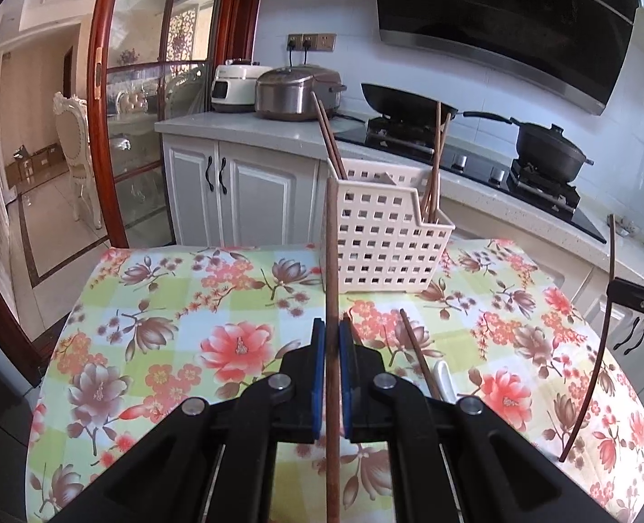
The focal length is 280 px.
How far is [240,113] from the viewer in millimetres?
1019

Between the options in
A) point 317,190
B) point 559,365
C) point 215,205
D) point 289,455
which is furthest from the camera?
point 215,205

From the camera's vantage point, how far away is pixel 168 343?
0.832 ft

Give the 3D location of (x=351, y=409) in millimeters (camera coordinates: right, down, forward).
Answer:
(8, 42, 70)

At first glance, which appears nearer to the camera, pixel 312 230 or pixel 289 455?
pixel 289 455

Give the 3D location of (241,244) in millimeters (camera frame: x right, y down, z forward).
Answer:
(-293, -63, 986)

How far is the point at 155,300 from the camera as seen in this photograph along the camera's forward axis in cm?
29.7

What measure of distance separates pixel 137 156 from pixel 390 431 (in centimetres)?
139.9

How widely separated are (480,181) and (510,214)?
114 mm

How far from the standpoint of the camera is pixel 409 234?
297mm

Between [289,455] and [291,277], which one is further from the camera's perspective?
[291,277]

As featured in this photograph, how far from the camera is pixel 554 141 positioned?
19.13 inches

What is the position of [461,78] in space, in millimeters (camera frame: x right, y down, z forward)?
(527, -703, 802)

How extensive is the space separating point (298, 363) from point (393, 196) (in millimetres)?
217

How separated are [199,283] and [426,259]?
0.284 meters

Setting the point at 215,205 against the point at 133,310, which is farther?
the point at 215,205

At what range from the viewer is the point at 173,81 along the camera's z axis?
39.59 inches

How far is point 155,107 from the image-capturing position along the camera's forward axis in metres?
0.986

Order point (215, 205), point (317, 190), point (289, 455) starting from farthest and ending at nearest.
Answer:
1. point (215, 205)
2. point (317, 190)
3. point (289, 455)

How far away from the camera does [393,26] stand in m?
0.724

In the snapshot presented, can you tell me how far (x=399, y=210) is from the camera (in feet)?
0.910

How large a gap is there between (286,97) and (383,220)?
2.508 feet

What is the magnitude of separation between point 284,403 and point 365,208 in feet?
0.741
